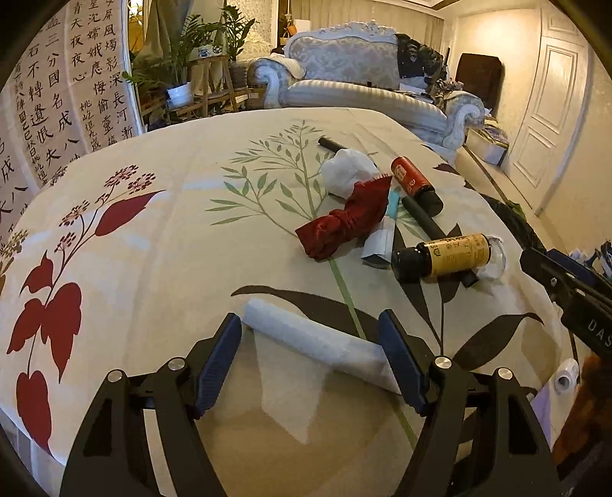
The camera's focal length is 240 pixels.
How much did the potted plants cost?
I can't tell that from the photo.

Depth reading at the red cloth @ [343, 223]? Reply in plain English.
Looks like 14.4 centimeters.

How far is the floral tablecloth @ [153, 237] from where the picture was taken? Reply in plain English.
About 15.7 centimeters from the camera.

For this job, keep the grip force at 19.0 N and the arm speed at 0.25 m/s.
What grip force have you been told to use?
I've been told to use a grip force of 19.0 N.

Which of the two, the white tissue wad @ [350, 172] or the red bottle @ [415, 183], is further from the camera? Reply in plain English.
The red bottle, it's more distant.

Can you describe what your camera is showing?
My gripper is over a table with a leaf-patterned cloth holding several small items, with an ornate sofa, plants and a door in the room behind.

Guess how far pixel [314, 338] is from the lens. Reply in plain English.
Depth: 10.6 centimeters.

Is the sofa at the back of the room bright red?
No, the sofa is a pale blue-grey colour.

